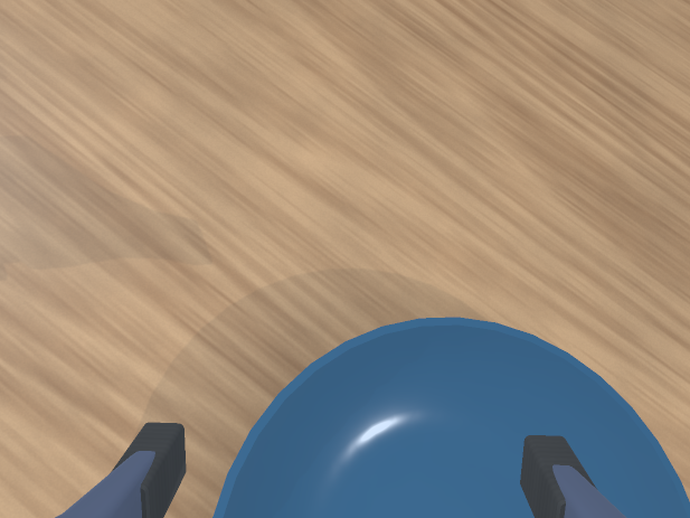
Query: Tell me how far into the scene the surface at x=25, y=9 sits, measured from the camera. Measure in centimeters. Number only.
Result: 27.2
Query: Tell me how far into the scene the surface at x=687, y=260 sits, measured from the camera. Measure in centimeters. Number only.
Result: 28.3
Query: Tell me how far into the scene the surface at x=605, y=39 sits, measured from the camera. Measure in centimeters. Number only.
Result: 32.7
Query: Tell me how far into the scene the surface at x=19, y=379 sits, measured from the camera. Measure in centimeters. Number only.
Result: 21.5
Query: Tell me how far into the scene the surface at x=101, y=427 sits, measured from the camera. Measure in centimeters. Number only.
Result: 21.4
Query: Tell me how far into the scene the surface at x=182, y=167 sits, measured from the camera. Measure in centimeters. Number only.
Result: 25.6
